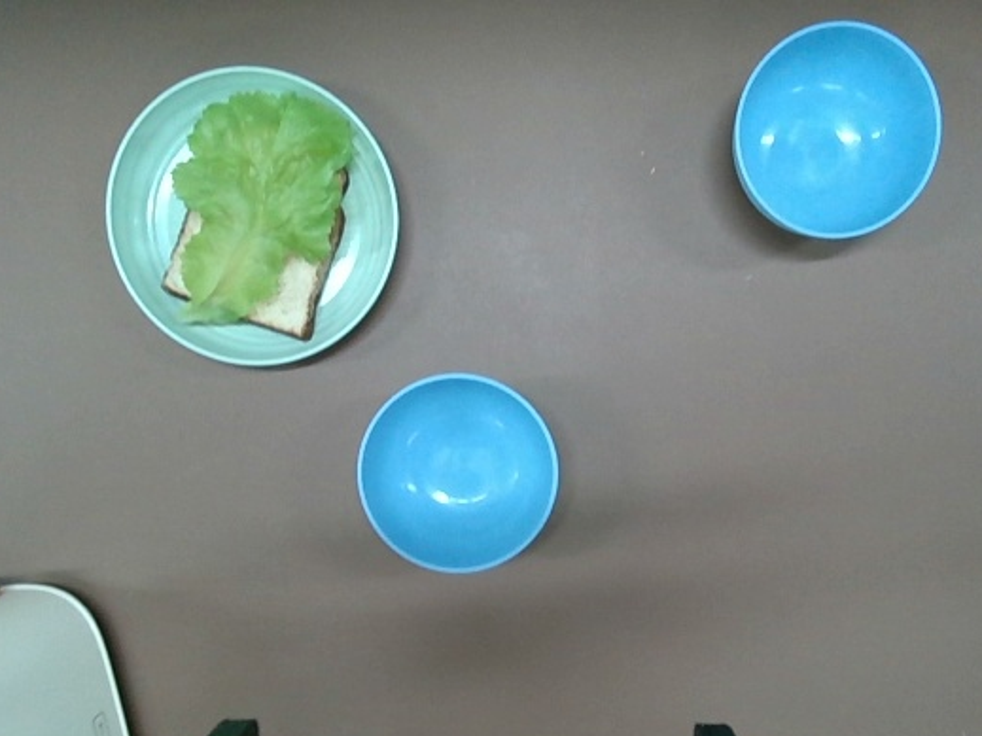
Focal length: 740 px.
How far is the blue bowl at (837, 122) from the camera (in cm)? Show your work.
Real span ≈ 13.1 cm
Edge pixels: (735, 130), (941, 130)
Span in pixels = 941 - 735 = 206 px
Depth = focal length * real span / span in pixels = 740 * 13.1 / 206 = 47.1 cm
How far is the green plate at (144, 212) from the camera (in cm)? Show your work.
Real span ≈ 19.8 cm
Edge pixels: (145, 109), (358, 322)
Span in pixels = sqrt((358 - 145)^2 + (322 - 109)^2) = 301 px
Depth = focal length * real span / span in pixels = 740 * 19.8 / 301 = 48.7 cm
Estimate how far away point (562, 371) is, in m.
0.54
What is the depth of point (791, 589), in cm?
55.7
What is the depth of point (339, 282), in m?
0.52
